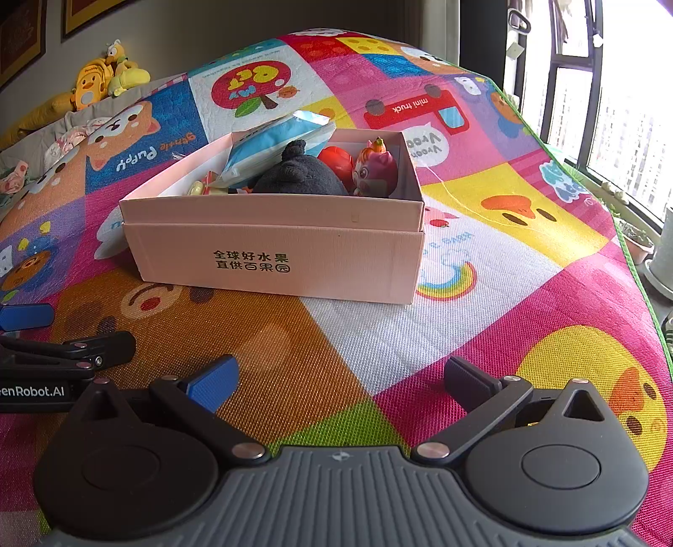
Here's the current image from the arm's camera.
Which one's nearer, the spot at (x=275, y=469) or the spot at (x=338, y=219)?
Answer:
spot at (x=275, y=469)
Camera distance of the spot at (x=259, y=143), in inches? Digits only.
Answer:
8
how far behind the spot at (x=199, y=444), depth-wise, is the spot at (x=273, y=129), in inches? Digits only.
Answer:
6
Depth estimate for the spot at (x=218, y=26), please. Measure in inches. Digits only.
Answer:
35
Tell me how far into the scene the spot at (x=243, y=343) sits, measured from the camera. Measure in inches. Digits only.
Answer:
7
